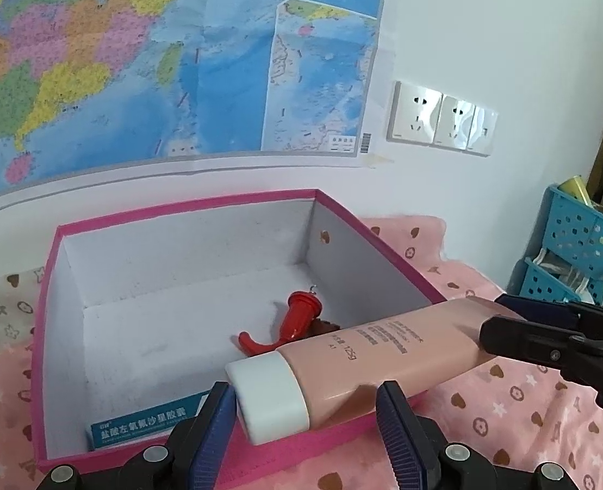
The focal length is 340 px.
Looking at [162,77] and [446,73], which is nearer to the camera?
[162,77]

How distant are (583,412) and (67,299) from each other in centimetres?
54.5

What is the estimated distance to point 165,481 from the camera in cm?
6.0

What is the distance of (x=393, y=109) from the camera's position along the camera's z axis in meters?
0.399

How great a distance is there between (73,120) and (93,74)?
4.7 cm

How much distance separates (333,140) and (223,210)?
0.517 ft

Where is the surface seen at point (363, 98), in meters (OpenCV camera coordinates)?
(0.073, -0.180, 0.377)

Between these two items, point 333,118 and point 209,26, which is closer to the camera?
point 209,26

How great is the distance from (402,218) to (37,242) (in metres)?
0.474

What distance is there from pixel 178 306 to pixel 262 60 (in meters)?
0.269

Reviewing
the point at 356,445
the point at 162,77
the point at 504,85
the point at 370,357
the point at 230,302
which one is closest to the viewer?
the point at 370,357

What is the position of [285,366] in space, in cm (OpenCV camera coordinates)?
(-0.6, 4.5, 11.9)

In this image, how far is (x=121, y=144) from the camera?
11.30 inches

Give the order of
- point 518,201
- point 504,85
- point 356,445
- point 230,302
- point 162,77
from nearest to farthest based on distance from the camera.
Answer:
point 356,445 → point 162,77 → point 230,302 → point 504,85 → point 518,201

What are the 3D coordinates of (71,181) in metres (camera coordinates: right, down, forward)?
(-0.228, -0.073, 0.276)

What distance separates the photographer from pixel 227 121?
1.070 feet

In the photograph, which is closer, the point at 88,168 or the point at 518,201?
the point at 88,168

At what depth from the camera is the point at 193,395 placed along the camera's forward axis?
8.64 inches

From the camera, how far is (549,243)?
2.253ft

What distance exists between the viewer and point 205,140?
12.82 inches

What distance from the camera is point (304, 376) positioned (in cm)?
11.6

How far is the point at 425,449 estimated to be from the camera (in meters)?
0.069

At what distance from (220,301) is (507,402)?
0.317 meters
